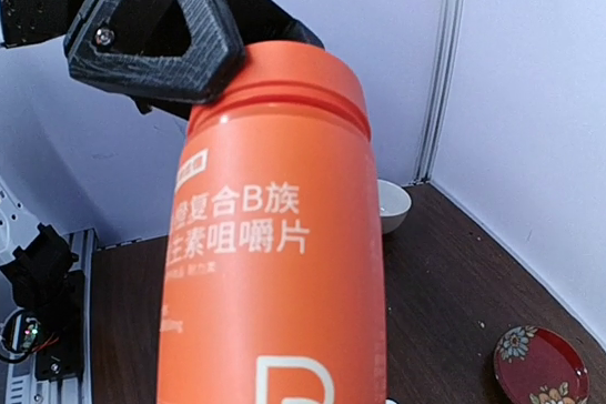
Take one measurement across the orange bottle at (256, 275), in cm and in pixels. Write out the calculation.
Real size ≈ 4.5 cm
Edges: (165, 275), (382, 275)
Size in the image = 382 − 165 = 217 px
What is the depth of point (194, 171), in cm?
7.8
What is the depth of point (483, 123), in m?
0.64
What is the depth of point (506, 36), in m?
0.53
